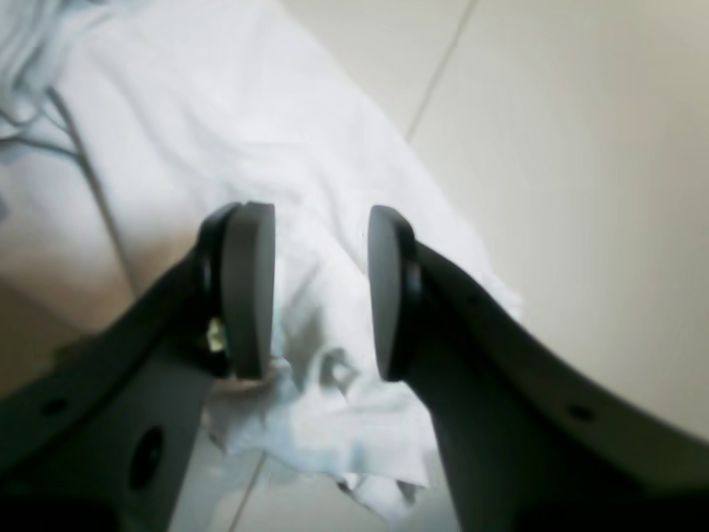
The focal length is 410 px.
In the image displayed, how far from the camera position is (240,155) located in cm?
19.6

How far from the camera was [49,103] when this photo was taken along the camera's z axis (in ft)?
0.554

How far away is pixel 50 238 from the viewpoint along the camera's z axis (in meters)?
0.174

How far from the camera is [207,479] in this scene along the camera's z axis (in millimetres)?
208

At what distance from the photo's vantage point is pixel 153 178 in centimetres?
18.4

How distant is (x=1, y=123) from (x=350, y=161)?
16.4cm

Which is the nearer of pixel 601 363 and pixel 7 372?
pixel 7 372

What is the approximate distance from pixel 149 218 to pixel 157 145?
0.034 m

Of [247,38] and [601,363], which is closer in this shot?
[247,38]

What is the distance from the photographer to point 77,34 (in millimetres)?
171

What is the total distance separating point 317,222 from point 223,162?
2.20 inches

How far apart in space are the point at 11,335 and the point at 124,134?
4.16 inches

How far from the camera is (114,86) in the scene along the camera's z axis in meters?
0.175

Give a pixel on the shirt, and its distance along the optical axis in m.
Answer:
(257,148), 0.200 m

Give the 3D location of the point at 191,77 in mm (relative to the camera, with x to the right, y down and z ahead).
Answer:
(-79, -91, 189)

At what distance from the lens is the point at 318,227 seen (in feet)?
0.696

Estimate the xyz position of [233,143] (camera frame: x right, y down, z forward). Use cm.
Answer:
(-6.0, -6.0, 19.5)
